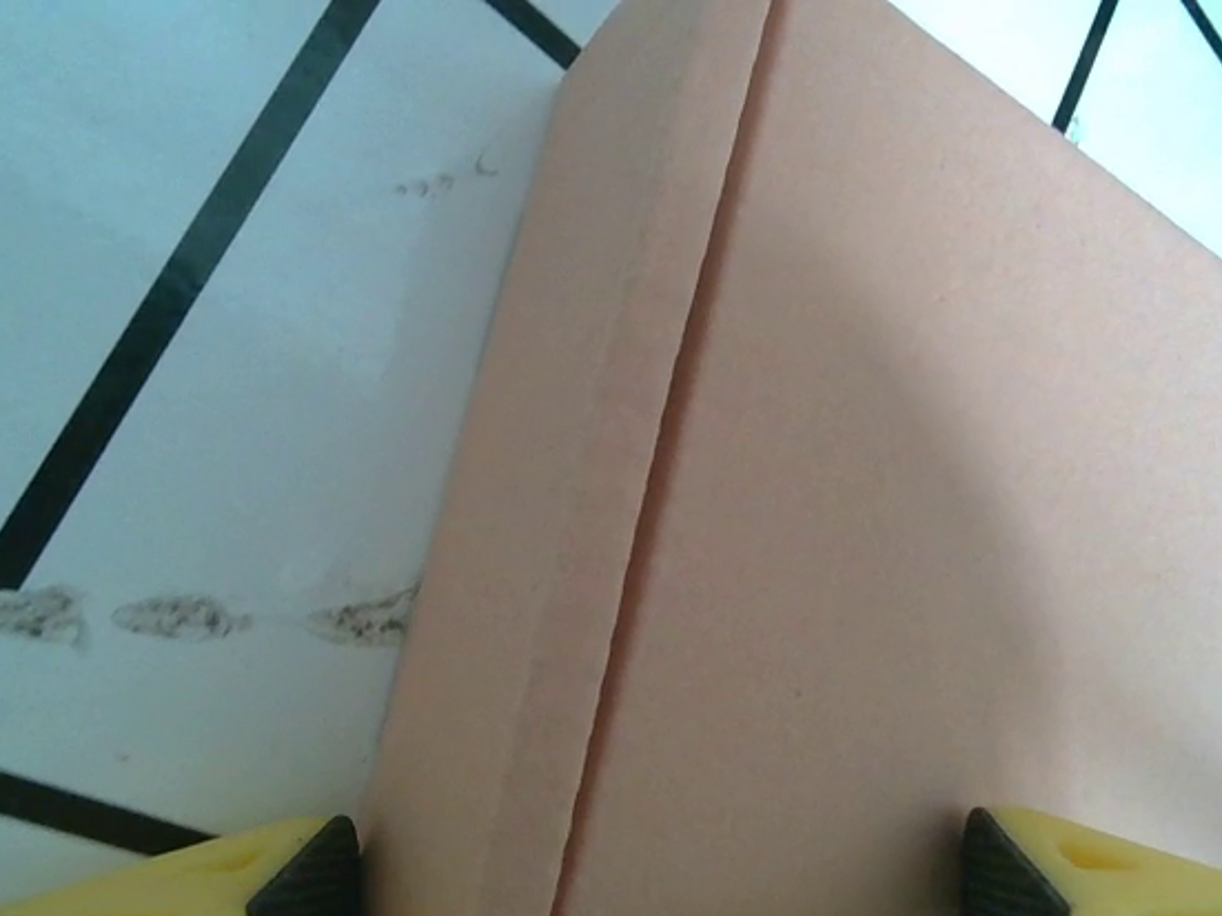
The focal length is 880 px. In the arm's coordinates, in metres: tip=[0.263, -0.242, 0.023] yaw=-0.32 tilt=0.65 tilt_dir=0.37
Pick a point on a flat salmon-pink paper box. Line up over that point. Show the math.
Flat salmon-pink paper box: at (934, 555)
Where the gripper would land: (654, 856)
Offset right in the image: about 0.023 m
Offset up in the image: about 0.032 m
Image right, in the arm's axes = (cos(yaw), sin(yaw)) = (cos(-0.32), sin(-0.32)) = (0.949, -0.315)
Image up, in the arm's axes = (-sin(yaw), cos(yaw)) = (0.315, 0.949)
Move = offset right * image right + offset up * image up = 0.023 * (0.949, -0.315) + 0.032 * (0.315, 0.949) = (0.032, 0.023) m
Target = tip + move = (0.263, -0.242) + (0.032, 0.023) = (0.295, -0.219) m
Distance to move = sqrt(0.032^2 + 0.023^2) = 0.039 m
Lined up before moving (within 0.02 m)? 0.039 >= 0.02, so no
